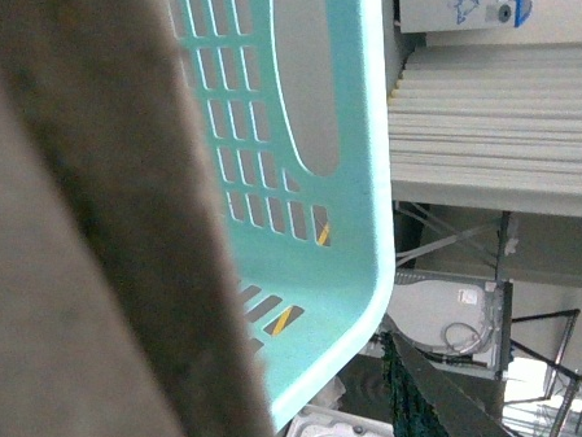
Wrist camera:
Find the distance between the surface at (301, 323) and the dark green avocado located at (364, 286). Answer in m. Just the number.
Not in frame
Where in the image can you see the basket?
(311, 258)
